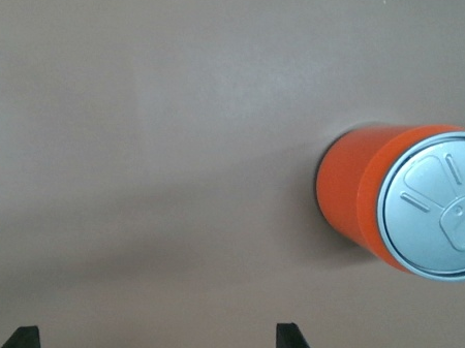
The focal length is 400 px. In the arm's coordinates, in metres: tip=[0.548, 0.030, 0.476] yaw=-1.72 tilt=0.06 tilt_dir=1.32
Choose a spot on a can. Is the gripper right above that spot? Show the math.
Can: at (421, 195)
Where the gripper would land: (194, 189)
Error right in the image ≈ 0.250 m
Error up in the image ≈ 0.015 m
Image right, in the arm's axes = (cos(yaw), sin(yaw)) = (cos(-1.72), sin(-1.72)) = (-0.149, -0.989)
Image up, in the arm's axes = (-sin(yaw), cos(yaw)) = (0.989, -0.149)
Move = error right × image right + error up × image up = 0.250 × (-0.149, -0.989) + 0.015 × (0.989, -0.149) = (-0.022, -0.249) m
New position = tip + move = (0.548, 0.030) + (-0.022, -0.249) = (0.526, -0.219) m
Length of the move = √((-0.022)² + (-0.249)²) = 0.250 m
Lined up (within 0.02 m)? 0.250 ≥ 0.02, so no
